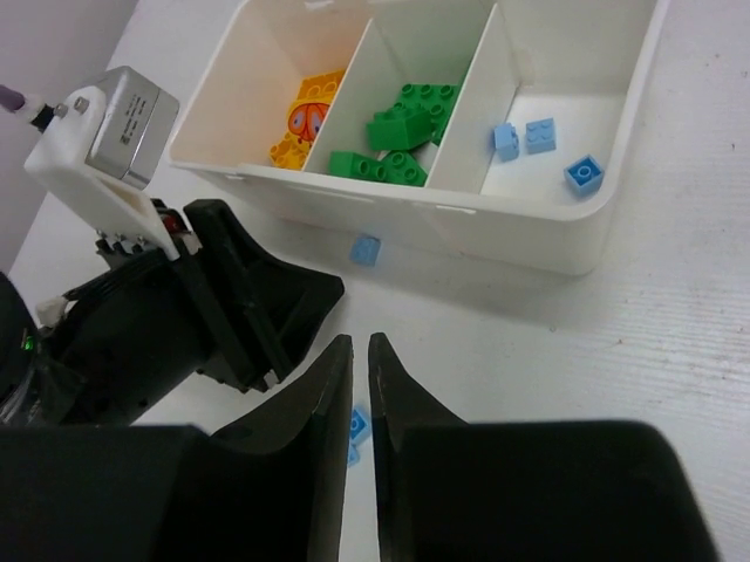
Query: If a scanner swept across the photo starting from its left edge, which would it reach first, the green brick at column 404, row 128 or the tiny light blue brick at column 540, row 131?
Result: the green brick
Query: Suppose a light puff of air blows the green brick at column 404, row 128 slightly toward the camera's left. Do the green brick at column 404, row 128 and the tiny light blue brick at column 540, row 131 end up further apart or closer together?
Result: further apart
